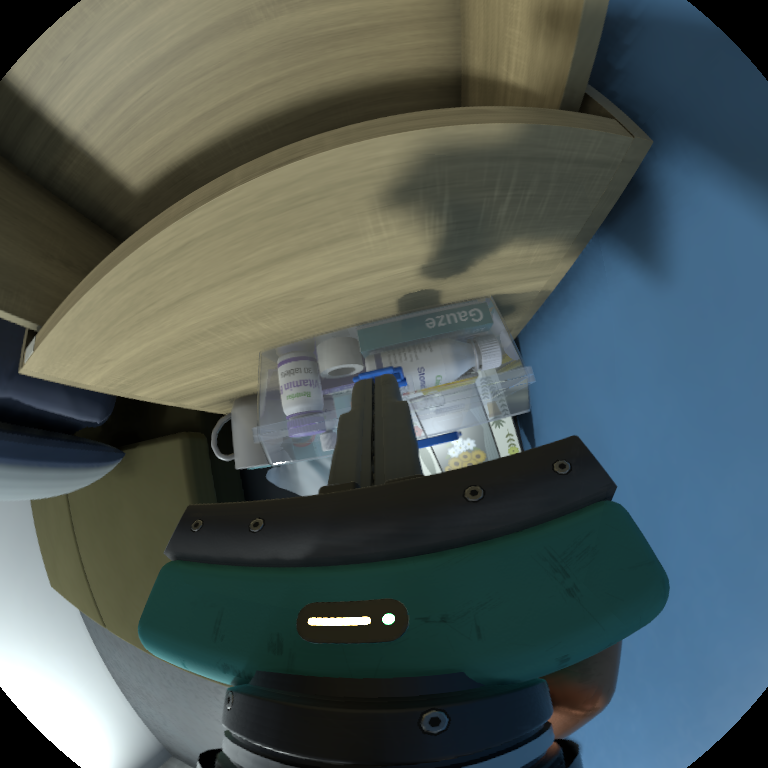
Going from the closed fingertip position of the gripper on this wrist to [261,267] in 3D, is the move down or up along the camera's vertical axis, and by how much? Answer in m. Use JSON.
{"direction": "up", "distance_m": 0.066}

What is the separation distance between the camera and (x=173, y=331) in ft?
0.555

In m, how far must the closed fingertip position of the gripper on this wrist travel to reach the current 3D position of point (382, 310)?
0.093

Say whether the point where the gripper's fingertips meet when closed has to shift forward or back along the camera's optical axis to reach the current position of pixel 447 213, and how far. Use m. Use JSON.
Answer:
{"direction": "back", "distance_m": 0.026}

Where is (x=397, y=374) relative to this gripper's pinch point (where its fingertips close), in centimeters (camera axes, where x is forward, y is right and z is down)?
(2.9, 1.1, -1.1)

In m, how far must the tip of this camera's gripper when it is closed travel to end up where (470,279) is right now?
0.112

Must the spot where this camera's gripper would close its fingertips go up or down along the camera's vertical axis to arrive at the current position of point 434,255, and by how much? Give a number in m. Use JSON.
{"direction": "up", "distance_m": 0.081}

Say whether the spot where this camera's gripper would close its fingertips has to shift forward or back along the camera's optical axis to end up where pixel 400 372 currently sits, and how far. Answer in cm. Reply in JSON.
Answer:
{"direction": "forward", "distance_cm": 3.1}

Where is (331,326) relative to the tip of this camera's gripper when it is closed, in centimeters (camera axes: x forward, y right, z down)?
(7.9, -3.9, -5.1)

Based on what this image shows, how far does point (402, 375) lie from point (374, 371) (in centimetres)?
2.4

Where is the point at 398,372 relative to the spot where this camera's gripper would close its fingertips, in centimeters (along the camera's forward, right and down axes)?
(3.0, 1.2, -1.2)

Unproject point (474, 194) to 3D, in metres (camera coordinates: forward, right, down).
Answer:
(0.114, 0.042, -0.089)

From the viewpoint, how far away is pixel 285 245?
12.7 cm

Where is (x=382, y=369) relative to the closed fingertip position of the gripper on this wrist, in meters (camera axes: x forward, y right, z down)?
(0.025, 0.002, -0.013)

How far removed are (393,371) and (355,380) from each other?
0.080ft

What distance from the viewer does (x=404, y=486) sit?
0.207 ft

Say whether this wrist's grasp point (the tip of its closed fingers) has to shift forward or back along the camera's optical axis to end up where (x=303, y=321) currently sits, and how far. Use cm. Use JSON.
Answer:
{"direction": "forward", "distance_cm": 5.9}

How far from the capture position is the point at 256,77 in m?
0.125

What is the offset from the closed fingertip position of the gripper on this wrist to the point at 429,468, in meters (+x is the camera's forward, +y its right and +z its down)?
(0.344, 0.082, 0.143)
